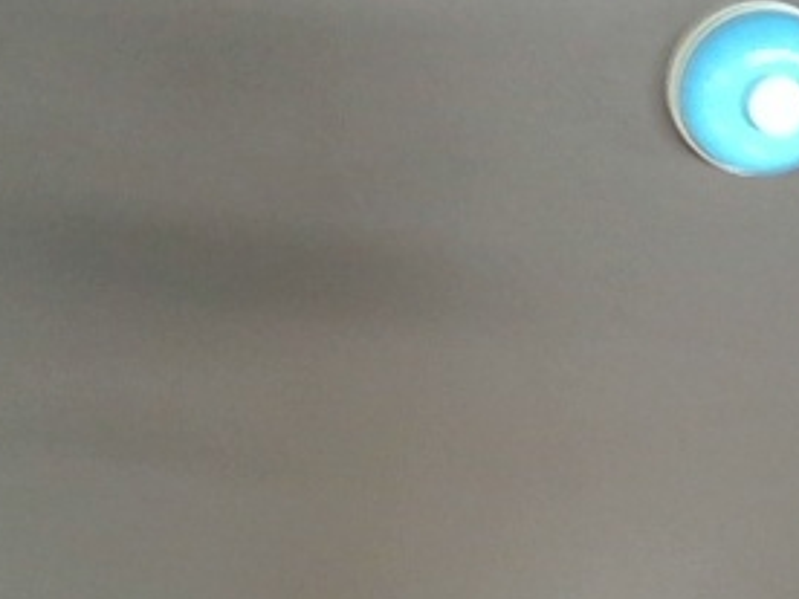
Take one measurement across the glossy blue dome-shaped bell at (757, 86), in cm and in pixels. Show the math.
Actual size ≈ 6.1 cm
Edges: (720, 12), (798, 167)
Size in the image = √((798 − 720)² + (167 − 12)²) = 174 px
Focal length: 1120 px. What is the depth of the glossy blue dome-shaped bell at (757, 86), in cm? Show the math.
Depth = focal length × actual size ÷ size in the image = 1120 × 6.1 ÷ 174 = 39.3 cm
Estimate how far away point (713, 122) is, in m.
0.39
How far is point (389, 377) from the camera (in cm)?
46.0
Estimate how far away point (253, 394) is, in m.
0.46
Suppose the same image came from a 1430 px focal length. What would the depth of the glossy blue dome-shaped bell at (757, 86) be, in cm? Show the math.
Depth = focal length × actual size ÷ size in the image = 1430 × 6.1 ÷ 174 = 50.1 cm
